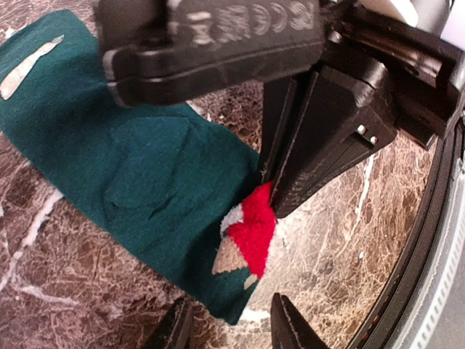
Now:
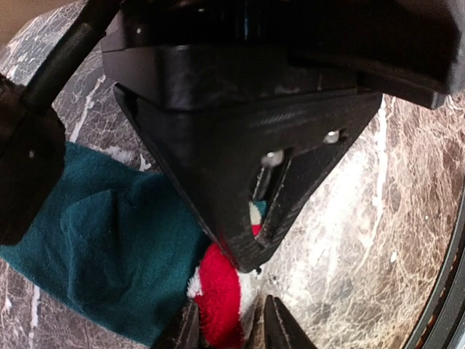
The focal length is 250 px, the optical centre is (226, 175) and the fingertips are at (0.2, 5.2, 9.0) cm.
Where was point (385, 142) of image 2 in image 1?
[370, 174]
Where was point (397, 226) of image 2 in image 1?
[366, 233]
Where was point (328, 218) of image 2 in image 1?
[327, 210]
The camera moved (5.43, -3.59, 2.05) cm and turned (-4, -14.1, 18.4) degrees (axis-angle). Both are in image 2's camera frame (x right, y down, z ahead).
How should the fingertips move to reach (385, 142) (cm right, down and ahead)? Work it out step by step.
Same point in image 1: (370, 174)
Lens distortion: large, but it mostly cancels out here
Without the rotation = (370, 174) rotated by (4, 14.1, -18.4) degrees = (456, 88)
Shift in x = 456 − 385 = 71 px
Pixels from centre = 456 − 226 = 230 px
Depth = (focal length × move right − pixels from centre × move ahead) / shift = (250 × 5.43 − 230 × 2.05) / 71 = (1357.5 − 471.5) / 71 = 886 / 71 = 12.5 cm
Right of the camera ≈ 9.3 cm
Down from the camera ≈ -1.9 cm
From the fingertips = (right, down, depth) − fingertips = (9.3, -1.9, 12.5) − (0.2, 5.2, 9.0) = (9.1, -7.1, 3.5) cm
Would the fingertips close on that exact spot? no
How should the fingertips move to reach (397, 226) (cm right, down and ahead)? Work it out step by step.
Same point in image 1: (366, 233)
Lens distortion: large, but it mostly cancels out here
Without the rotation = (366, 233) rotated by (4, 14.1, -18.4) degrees = (471, 158)
Shift in x = 471 − 397 = 74 px
Pixels from centre = 471 − 226 = 245 px
Depth = (focal length × move right − pixels from centre × move ahead) / shift = (250 × 5.43 − 245 × 2.05) / 74 = (1357.5 − 502.25) / 74 = 855.25 / 74 = 11.6 cm
Right of the camera ≈ 9.6 cm
Down from the camera ≈ 2.9 cm
From the fingertips = (right, down, depth) − fingertips = (9.6, 2.9, 11.6) − (0.2, 5.2, 9.0) = (9.4, -2.3, 2.6) cm
Would the fingertips close on that exact spot? no
